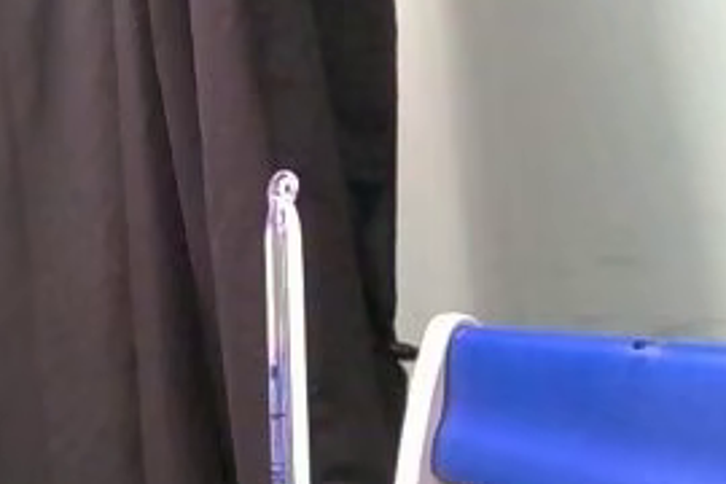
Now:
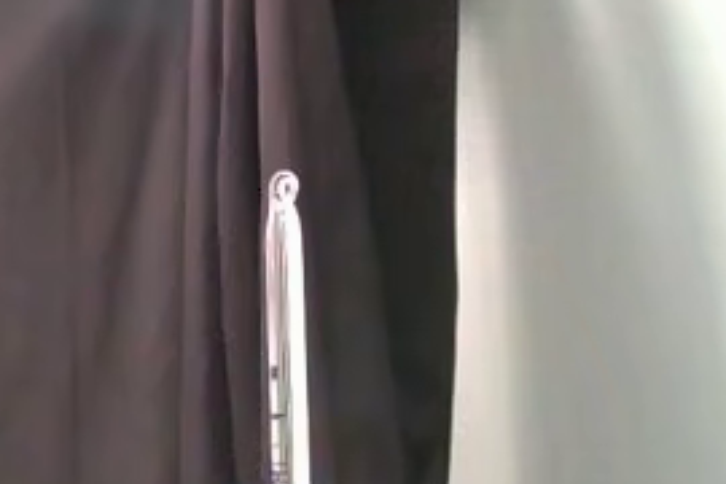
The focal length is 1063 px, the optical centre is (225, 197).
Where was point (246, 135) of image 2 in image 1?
out of view
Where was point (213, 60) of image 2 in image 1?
out of view
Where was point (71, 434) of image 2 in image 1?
[16, 204]
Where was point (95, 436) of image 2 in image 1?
[41, 204]
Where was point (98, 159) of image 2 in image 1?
out of view
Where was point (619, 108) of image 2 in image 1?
out of view
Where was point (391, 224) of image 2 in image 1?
out of view
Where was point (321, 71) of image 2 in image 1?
out of view
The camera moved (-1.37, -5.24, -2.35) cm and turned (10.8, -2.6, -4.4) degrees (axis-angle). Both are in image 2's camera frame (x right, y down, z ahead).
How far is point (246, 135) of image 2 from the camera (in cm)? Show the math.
Match in image 1: out of view, so can't triangulate
Estimated depth ≈ 105.8 cm
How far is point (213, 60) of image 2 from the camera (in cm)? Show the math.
Match in image 1: out of view, so can't triangulate
Estimated depth ≈ 115.8 cm
